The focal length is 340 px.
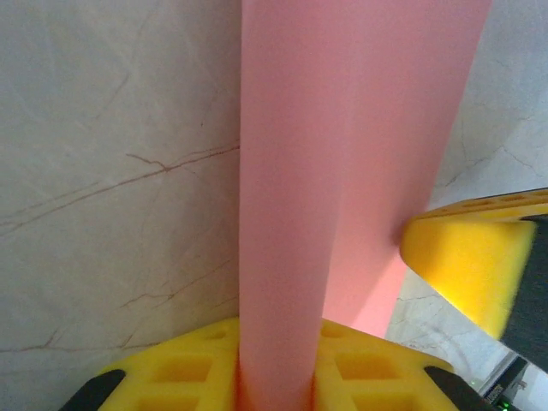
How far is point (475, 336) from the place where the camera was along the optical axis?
251mm

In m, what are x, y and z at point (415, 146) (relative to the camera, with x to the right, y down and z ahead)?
(0.051, -0.021, 0.116)

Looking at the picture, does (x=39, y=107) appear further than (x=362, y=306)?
No

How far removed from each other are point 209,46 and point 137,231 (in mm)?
38

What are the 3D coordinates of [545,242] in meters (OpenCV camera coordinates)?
(0.071, 0.009, 0.085)

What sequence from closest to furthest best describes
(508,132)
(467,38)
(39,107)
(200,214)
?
(39,107) < (200,214) < (467,38) < (508,132)

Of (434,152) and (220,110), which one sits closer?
(220,110)

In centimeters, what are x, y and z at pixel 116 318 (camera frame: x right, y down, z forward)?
(-3.2, 2.3, 6.9)

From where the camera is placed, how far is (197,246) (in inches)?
2.96

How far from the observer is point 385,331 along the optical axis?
0.493 ft

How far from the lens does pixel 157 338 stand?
0.077m

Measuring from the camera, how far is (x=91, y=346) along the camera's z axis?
0.221 ft

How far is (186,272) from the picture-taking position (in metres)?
0.076

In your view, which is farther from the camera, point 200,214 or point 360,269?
point 360,269

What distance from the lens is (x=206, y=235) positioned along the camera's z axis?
76 mm

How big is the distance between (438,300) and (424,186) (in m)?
0.083

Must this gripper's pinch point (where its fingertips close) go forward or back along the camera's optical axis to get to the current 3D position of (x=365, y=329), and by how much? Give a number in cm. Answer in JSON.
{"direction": "forward", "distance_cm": 4.3}

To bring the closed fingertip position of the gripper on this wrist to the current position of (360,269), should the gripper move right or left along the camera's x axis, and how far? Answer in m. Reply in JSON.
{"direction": "right", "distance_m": 0.031}

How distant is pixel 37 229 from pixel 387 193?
99 mm

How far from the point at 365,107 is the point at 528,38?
4.28 inches

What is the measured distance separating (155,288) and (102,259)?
1.4 centimetres

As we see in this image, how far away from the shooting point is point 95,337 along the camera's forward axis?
0.067 m

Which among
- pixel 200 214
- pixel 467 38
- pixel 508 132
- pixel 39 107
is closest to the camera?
pixel 39 107

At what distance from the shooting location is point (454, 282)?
0.101 meters

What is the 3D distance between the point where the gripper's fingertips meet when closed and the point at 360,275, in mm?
44

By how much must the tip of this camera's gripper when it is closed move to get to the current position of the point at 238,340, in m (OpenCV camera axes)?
(-0.008, -0.005, -0.018)
